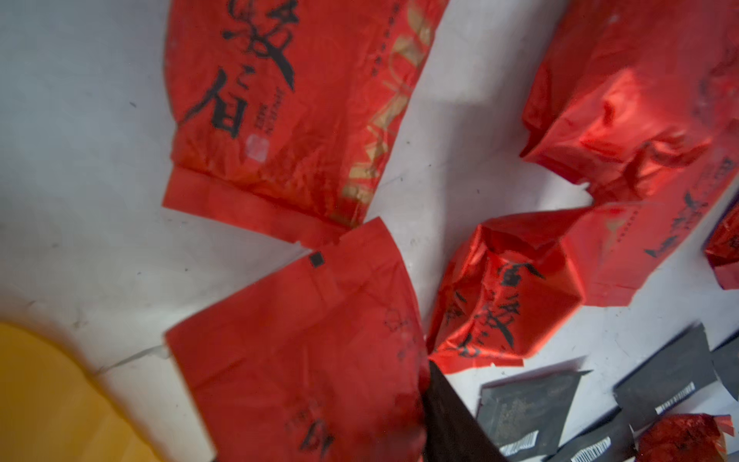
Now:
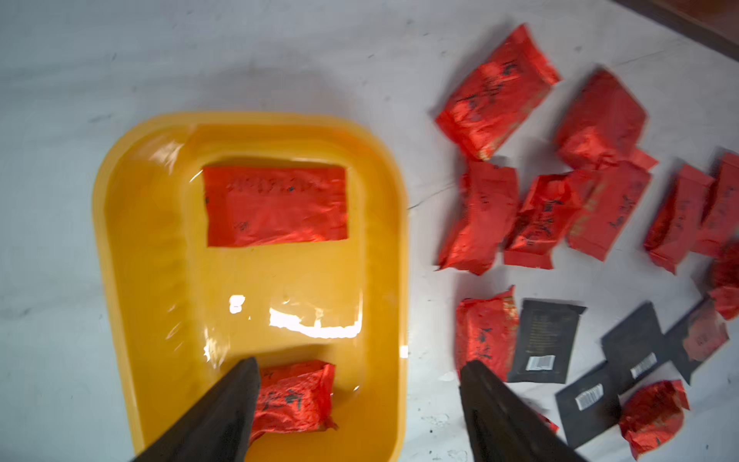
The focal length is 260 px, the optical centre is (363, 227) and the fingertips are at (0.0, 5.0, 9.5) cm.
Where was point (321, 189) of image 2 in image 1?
out of view
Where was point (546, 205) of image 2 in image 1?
[507, 271]
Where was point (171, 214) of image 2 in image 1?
out of view
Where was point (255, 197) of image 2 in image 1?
out of view
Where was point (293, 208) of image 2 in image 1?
out of view
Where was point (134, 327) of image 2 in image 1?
out of view
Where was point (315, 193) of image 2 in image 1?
out of view
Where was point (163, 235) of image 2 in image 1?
out of view
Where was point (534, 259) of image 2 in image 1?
[482, 362]
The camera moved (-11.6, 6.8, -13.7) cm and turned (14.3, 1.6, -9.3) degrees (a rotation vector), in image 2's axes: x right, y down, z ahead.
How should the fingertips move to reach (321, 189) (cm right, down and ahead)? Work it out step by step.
Match in image 1: out of view, so can't triangulate
Estimated depth ~ 20.2 cm
Right of the camera ~ -3.2 cm
Down from the camera ~ -2.8 cm
From the fingertips = (right, down, depth) - fingertips = (-3.2, -2.8, 20.2) - (0.0, 5.0, 9.5) = (-3.2, -7.8, 10.7) cm
Is that point where the fingertips would close? no
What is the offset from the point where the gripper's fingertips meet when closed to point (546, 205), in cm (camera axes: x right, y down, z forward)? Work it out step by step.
Match in image 1: (507, 271)
Lens distortion: small
Without the rotation = (507, 271) rotated by (-14.3, -1.6, 9.3) degrees = (495, 366)
Disparity in y = 366 - 205 = 161 px
Pixels from centre = 366 - 227 = 139 px
Depth = (focal length * move down - pixels from centre * move ahead) / disparity = (260 * 6.8 - 139 * (-13.7)) / 161 = (1768 - (-1904.3)) / 161 = 3672.3 / 161 = 22.8 cm
Right of the camera ~ 16.2 cm
Down from the camera ~ -1.9 cm
From the fingertips = (right, down, depth) - fingertips = (16.2, -1.9, 22.8) - (0.0, 5.0, 9.5) = (16.2, -6.9, 13.3) cm
Is that point where the fingertips would close? no
